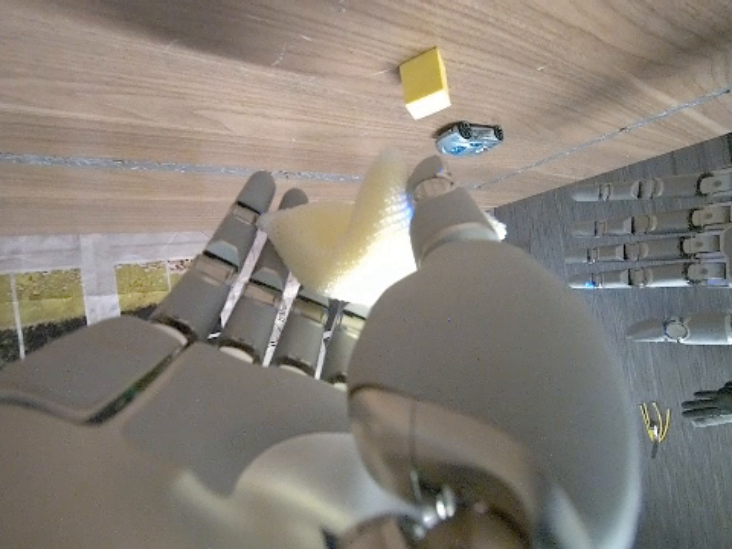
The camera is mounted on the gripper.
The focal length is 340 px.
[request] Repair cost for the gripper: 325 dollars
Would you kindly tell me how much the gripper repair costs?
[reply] 325 dollars
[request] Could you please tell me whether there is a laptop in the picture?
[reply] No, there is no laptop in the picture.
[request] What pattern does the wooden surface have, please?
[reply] Wood grain streaks
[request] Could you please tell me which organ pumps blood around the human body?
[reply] The heart
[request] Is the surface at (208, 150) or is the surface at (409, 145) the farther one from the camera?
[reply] Looks like the surface at (409, 145).
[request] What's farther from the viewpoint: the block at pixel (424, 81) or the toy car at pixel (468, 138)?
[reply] That would be the toy car.
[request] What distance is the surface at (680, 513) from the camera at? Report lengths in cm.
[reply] That's 189.9 cm.
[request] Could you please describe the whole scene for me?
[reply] A grey robotic hand is in the foreground, with a pale yellow, textured object between its thumb and fingers. Beyond it, a yellow block and a small toy car rest on a wooden surface. On the right, another robotic hand and what looks like a dark glove can be seen against a dark background.
